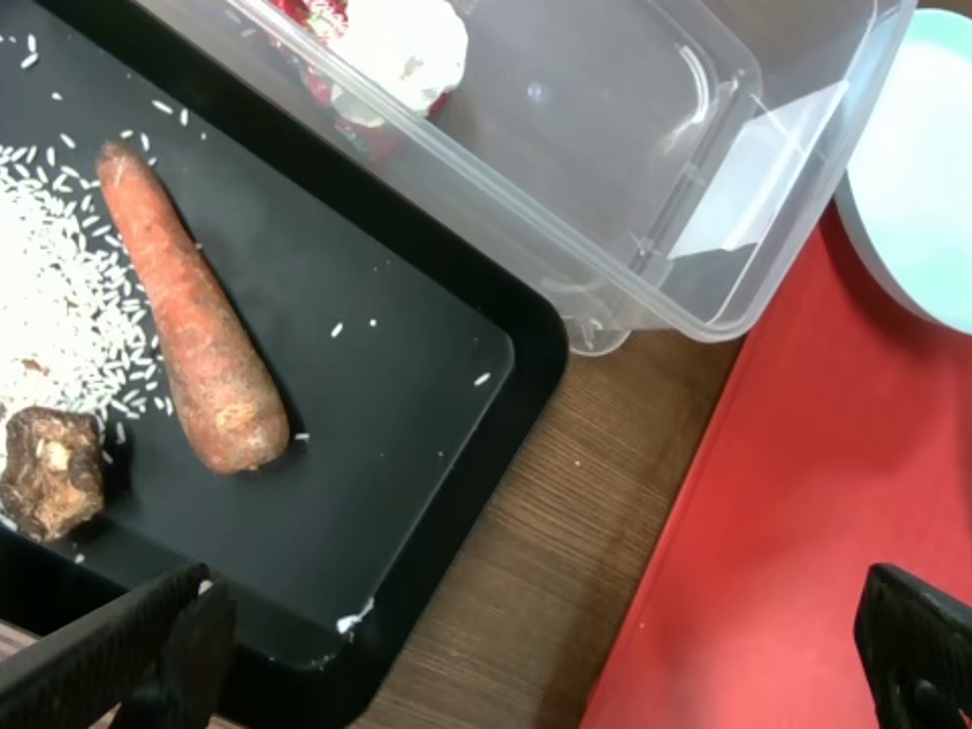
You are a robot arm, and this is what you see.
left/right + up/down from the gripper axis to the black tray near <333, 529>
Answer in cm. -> left 8.6; down 10.8
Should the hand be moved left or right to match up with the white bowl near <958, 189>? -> right
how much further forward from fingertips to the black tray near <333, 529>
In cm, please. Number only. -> 14.3
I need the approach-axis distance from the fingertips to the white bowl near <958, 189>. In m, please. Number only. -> 0.324
